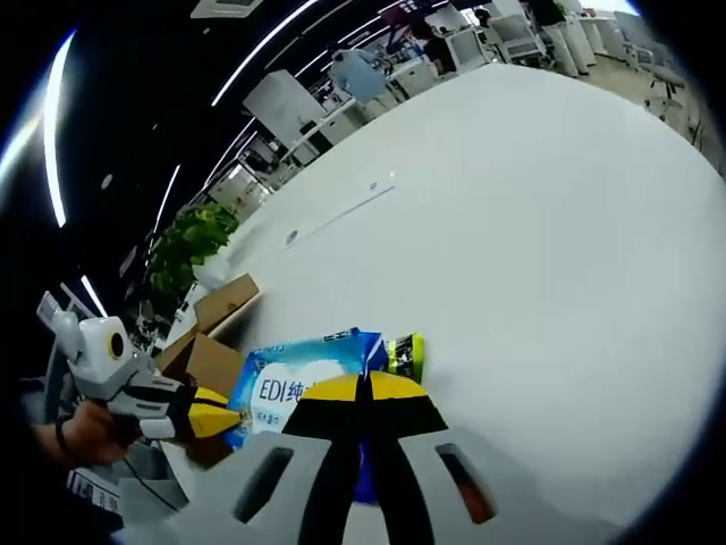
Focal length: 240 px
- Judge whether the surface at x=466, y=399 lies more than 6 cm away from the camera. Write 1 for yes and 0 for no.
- 1
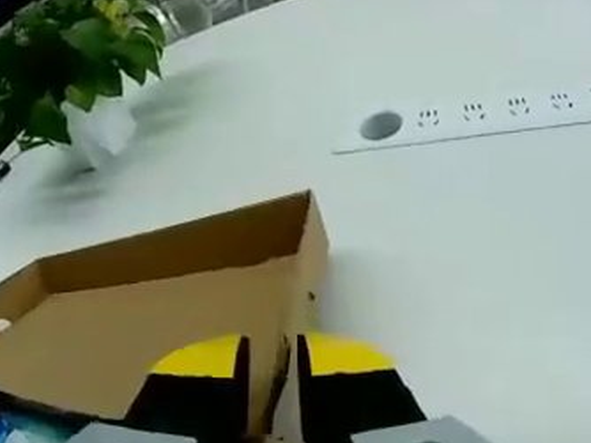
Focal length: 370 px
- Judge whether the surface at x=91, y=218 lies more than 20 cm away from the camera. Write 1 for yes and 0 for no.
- 1
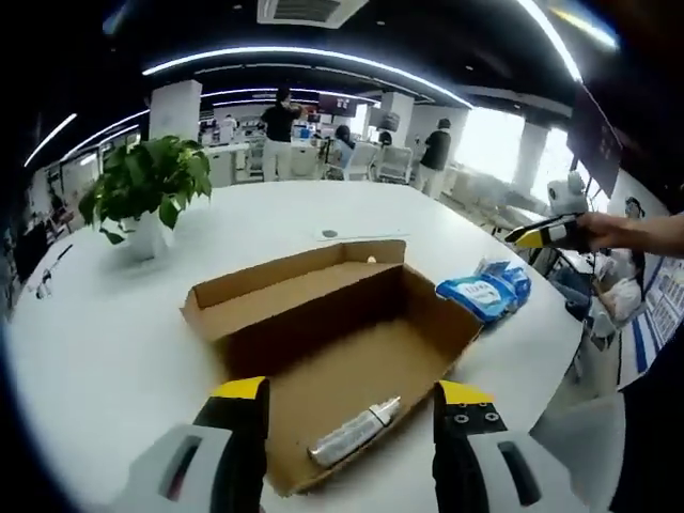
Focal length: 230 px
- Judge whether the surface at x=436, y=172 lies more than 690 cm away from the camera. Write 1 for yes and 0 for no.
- 0
